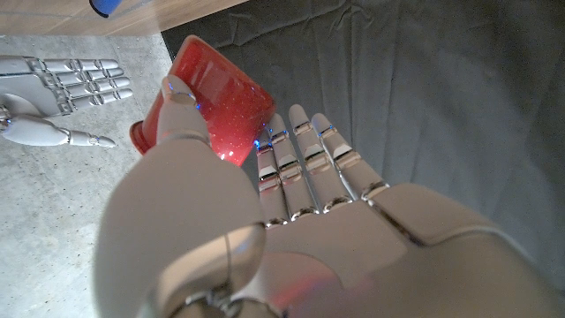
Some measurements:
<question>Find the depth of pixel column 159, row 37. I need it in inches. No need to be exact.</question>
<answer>I'd say 35in.</answer>
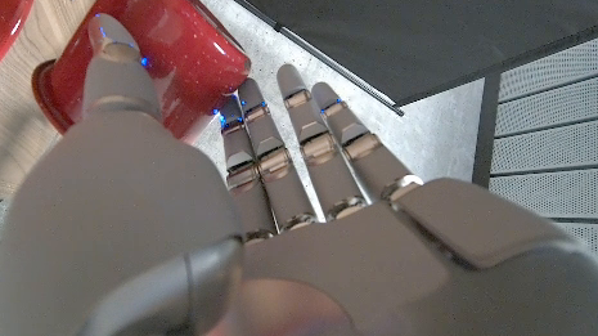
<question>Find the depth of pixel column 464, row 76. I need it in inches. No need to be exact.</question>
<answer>I'd say 37in.</answer>
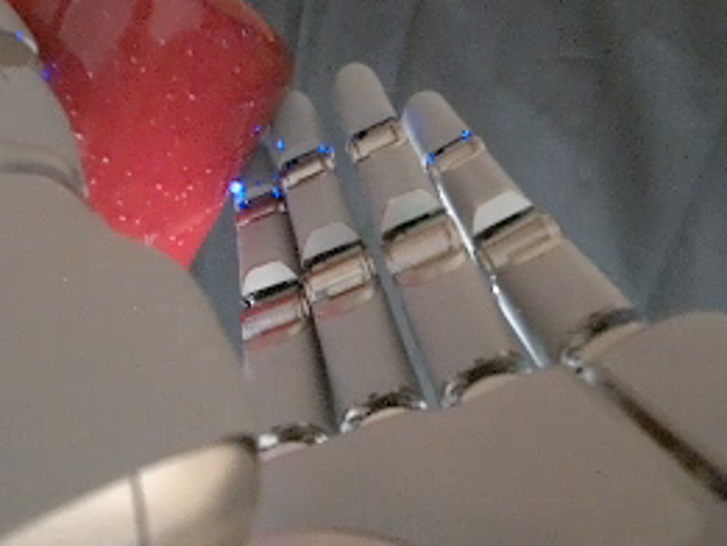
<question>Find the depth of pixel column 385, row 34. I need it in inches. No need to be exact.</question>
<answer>I'd say 24in.</answer>
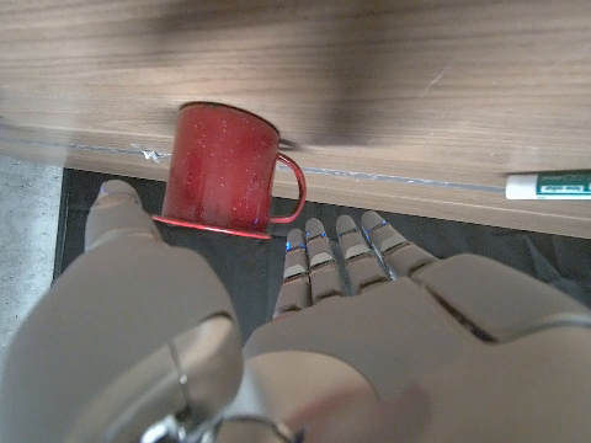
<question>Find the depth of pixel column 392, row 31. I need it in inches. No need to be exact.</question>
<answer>I'd say 4in.</answer>
